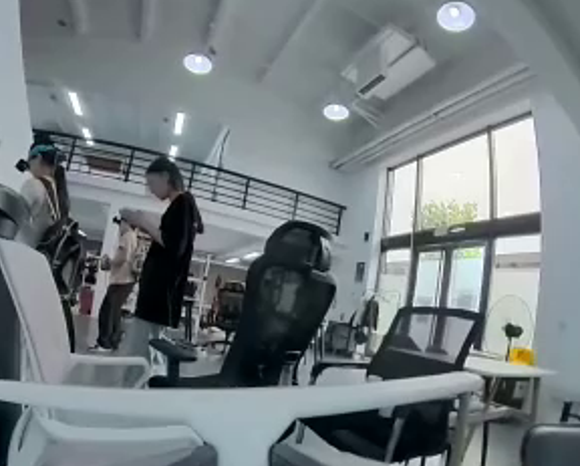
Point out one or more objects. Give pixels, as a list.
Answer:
- squeegee [234,400]

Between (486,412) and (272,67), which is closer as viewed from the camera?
(486,412)

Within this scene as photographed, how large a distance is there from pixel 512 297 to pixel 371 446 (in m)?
4.16

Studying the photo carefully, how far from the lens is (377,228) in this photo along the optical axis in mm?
6247

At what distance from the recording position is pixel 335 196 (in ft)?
23.24

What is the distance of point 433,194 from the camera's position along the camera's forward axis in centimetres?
564.2

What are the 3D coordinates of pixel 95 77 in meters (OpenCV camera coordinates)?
(-3.511, -3.137, 4.904)

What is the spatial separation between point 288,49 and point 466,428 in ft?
19.32

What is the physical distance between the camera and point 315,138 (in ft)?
22.88

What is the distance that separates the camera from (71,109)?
5.02m

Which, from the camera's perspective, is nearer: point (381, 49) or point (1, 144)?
point (1, 144)

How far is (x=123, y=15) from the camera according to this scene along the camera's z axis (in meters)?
4.54

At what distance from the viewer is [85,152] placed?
529.4cm

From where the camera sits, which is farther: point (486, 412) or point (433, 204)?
point (433, 204)

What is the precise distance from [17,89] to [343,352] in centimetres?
619.9

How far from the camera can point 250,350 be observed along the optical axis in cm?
93.2

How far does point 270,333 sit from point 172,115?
5.95 meters

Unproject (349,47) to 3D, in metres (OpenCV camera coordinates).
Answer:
(1.092, -3.200, 5.095)
